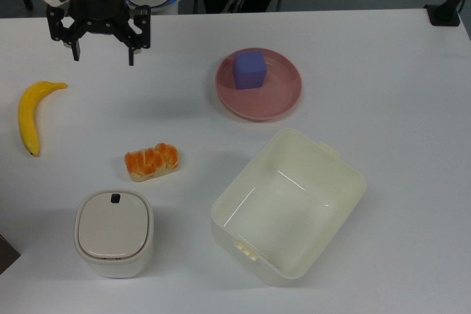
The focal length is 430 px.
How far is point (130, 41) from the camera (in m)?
0.629
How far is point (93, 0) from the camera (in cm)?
53.2
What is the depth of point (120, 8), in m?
0.564
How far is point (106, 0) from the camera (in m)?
0.536
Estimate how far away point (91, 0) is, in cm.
53.2
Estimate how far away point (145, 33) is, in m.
0.614
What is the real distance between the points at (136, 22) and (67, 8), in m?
0.094
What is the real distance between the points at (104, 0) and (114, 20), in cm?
6.2
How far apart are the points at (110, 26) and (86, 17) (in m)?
0.045
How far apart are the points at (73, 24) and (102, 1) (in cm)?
11.4
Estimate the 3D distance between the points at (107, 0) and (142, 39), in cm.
9.6
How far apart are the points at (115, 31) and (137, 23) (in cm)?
3.2
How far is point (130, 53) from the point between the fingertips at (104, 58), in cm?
5.4
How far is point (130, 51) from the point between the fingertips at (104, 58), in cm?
5.7
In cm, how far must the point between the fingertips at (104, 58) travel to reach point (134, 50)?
5.9
